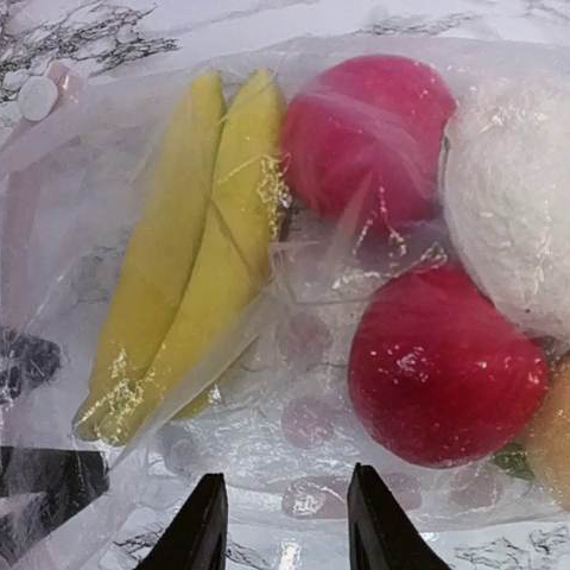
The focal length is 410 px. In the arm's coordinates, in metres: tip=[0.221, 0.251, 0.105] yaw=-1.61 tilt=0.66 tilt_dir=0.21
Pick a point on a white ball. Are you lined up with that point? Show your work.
White ball: pixel (555, 202)
Spot straight below the gripper: (321, 423)
Offset right in the image: about 0.084 m
Offset up in the image: about 0.077 m
Image right, in the arm's axes = (cos(yaw), sin(yaw)) = (cos(-1.61), sin(-1.61)) = (-0.039, -0.999)
Image up, in the arm's axes = (-sin(yaw), cos(yaw)) = (0.999, -0.039)
Move = offset right * image right + offset up * image up = 0.084 * (-0.039, -0.999) + 0.077 * (0.999, -0.039) = (0.074, -0.087) m
New position = tip + move = (0.221, 0.251) + (0.074, -0.087) = (0.295, 0.164) m
Distance to move = sqrt(0.074^2 + (-0.087)^2) = 0.114 m
Lined up (within 0.02 m)? 0.114 >= 0.02, so no
